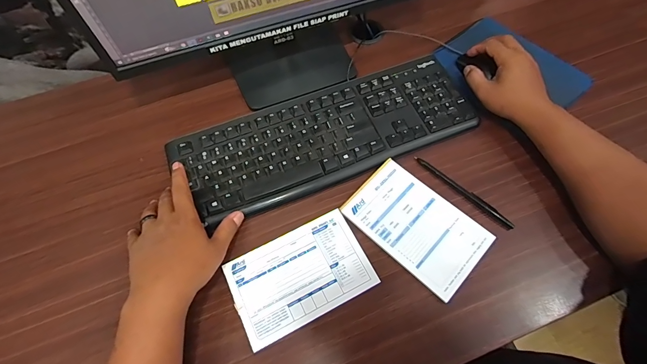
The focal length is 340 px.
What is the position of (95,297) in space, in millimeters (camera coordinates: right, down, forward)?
(-278, 141, 410)

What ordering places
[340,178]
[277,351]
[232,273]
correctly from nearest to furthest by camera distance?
[277,351]
[232,273]
[340,178]

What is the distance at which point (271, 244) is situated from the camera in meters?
0.431

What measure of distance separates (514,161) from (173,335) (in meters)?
0.474

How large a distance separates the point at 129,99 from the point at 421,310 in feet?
1.809

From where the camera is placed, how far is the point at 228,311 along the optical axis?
0.392 m

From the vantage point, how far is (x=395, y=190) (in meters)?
0.452

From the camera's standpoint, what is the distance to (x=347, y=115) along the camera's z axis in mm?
495

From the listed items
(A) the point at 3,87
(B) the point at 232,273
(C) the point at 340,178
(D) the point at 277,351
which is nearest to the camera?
(D) the point at 277,351

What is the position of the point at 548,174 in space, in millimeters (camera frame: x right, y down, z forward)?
(308, -10, 460)

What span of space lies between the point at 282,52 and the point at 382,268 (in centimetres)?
39.1

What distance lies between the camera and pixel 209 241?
14.97 inches

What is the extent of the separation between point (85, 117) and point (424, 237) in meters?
0.557

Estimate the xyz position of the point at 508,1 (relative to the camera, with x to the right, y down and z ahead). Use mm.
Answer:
(393, -383, 714)

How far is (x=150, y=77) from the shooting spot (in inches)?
22.97

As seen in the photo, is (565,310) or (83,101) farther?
(83,101)

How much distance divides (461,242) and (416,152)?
0.454 ft

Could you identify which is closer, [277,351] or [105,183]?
[277,351]

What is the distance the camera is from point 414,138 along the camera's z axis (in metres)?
0.481

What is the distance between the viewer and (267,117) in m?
0.498

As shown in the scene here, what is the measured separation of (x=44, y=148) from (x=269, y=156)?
357 millimetres

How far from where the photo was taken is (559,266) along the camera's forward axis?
411mm

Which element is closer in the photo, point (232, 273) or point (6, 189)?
point (232, 273)
